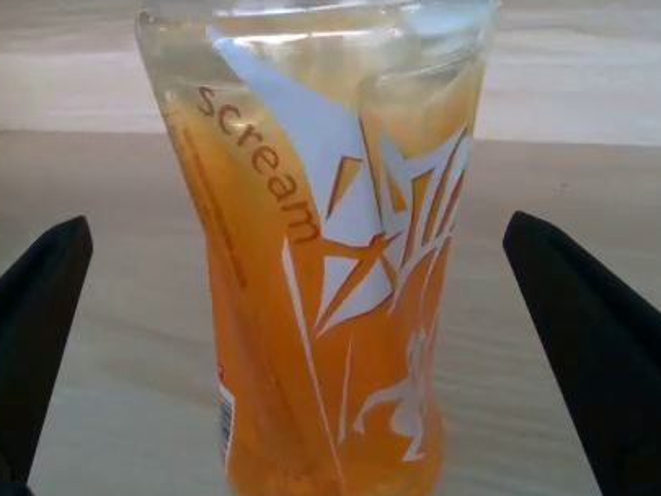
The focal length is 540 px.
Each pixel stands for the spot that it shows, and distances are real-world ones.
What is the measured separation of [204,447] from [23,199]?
276 mm

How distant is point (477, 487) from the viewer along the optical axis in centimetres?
16.5

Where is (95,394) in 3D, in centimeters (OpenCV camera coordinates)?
(-8.7, 5.4, 18.8)

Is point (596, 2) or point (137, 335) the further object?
point (596, 2)

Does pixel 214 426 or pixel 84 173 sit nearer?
pixel 214 426

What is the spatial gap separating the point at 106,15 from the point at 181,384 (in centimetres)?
32.7

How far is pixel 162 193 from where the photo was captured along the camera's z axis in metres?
0.33

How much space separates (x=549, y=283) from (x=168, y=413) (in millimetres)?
130

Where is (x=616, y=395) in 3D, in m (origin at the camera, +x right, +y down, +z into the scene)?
(0.045, 0.024, 0.092)

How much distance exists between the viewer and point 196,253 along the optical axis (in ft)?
0.87

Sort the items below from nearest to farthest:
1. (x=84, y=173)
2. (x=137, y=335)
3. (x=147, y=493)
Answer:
(x=147, y=493)
(x=137, y=335)
(x=84, y=173)

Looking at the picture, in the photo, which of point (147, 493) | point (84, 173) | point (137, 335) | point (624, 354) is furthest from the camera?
point (84, 173)

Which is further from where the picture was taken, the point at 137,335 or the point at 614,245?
the point at 614,245

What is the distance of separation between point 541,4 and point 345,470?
11.92 inches

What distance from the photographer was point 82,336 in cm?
21.4

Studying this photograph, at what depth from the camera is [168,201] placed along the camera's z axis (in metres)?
0.32

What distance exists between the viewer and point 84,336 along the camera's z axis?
0.21 metres

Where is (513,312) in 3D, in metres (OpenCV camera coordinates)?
(0.071, 0.026, 0.223)

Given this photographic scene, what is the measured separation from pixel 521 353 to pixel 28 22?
1.439 ft

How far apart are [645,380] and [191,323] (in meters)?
0.17

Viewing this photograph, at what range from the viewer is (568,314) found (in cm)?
10.6

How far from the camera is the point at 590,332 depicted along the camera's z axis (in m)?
0.10

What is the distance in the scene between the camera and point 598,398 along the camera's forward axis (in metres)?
0.10
